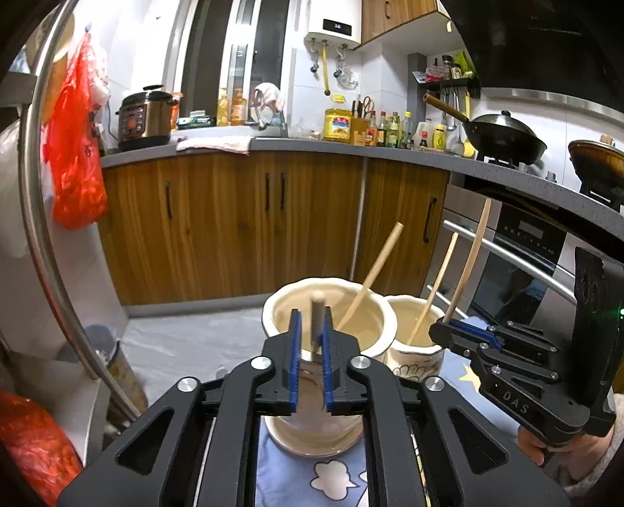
How much further from the camera does the spot at pixel 307,233 appear to be than the spot at pixel 211,194?
=> Approximately 21.5 cm.
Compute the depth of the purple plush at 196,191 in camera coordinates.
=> Not visible.
Compared with the oven at 518,265, is the spot at pixel 424,125 closer to the camera?
=> Nope.
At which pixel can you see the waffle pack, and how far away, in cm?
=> Not in view.
